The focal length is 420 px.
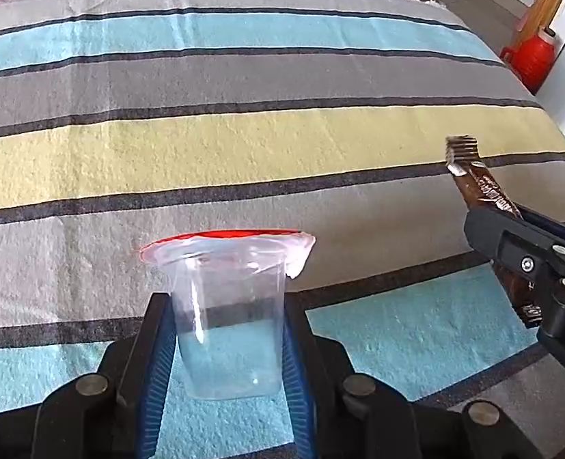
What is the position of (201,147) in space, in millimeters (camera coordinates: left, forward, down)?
(36, 182, -36)

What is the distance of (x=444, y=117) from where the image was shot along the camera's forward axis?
0.234m

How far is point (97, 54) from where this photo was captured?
0.206 metres

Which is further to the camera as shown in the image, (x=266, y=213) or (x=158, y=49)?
(x=158, y=49)

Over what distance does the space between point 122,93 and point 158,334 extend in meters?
0.144

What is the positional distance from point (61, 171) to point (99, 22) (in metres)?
0.128

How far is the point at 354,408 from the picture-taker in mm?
75

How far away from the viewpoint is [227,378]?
107mm

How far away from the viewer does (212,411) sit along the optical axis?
0.123m

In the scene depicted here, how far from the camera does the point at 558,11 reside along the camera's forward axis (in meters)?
0.908

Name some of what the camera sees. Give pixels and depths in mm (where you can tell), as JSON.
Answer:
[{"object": "striped tablecloth", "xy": [95, 141], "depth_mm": 171}, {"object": "clear plastic cup", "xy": [229, 326]}]

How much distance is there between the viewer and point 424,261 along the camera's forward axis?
0.566ft

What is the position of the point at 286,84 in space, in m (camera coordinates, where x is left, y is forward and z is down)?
(-0.003, 0.221, -0.079)

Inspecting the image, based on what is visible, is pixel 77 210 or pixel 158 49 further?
pixel 158 49

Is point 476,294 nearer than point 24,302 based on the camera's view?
No

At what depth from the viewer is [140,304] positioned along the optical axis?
137 mm

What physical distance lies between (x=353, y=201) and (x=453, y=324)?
0.225 ft

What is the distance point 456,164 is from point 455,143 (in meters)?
0.010
